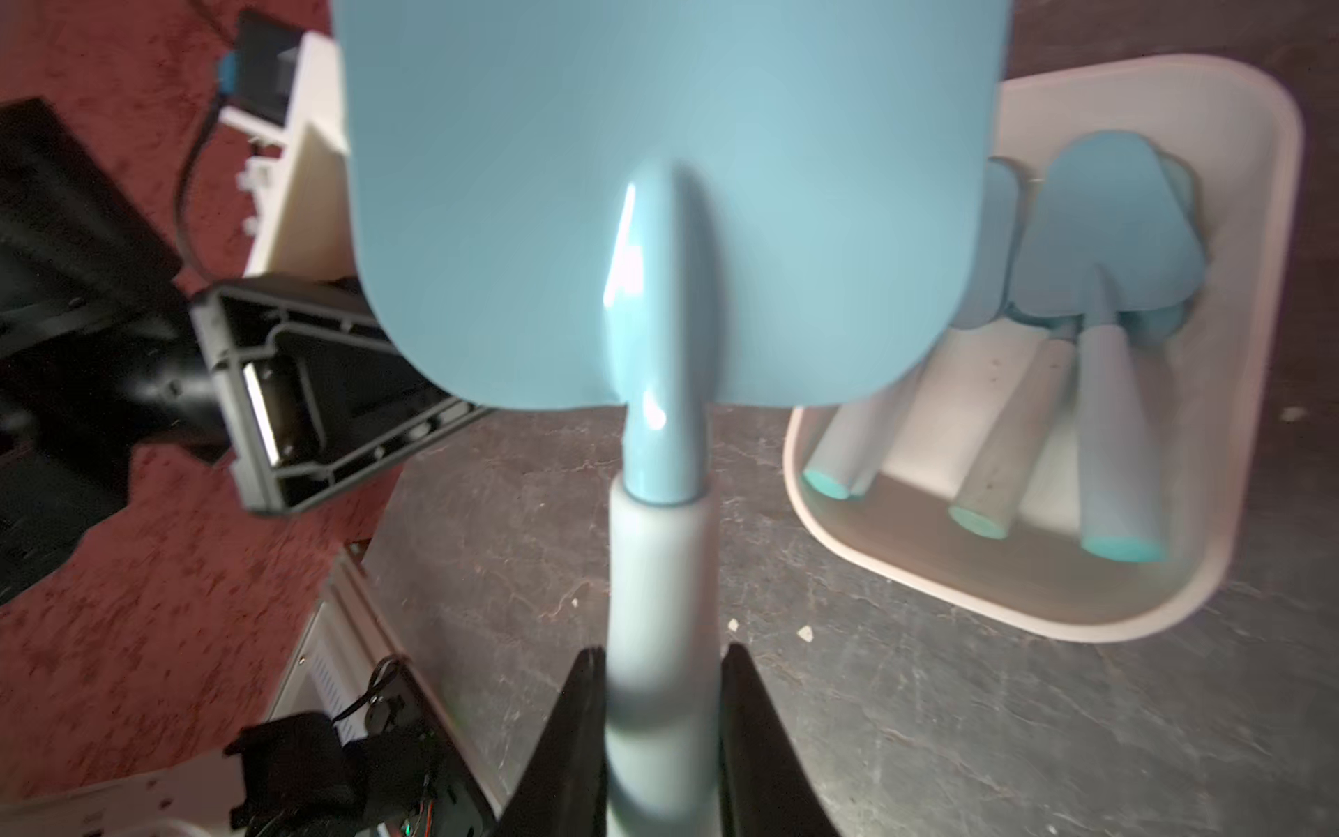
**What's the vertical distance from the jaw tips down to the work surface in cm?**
The drop is 22.4cm.

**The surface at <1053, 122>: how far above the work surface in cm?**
It's 3.9cm up.

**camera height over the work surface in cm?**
The camera is at 31.4cm.

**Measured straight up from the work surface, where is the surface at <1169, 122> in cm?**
It's 4.0cm up.

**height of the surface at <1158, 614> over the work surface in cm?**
It's 6.7cm up.

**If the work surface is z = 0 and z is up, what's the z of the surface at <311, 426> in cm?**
Its height is 25.7cm.

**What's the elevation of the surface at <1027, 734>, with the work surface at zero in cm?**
Its height is 0.0cm.

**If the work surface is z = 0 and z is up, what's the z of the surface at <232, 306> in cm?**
Its height is 28.3cm.

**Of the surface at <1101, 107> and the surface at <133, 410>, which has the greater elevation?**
It's the surface at <133, 410>.

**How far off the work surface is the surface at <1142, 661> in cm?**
It's 0.0cm up.

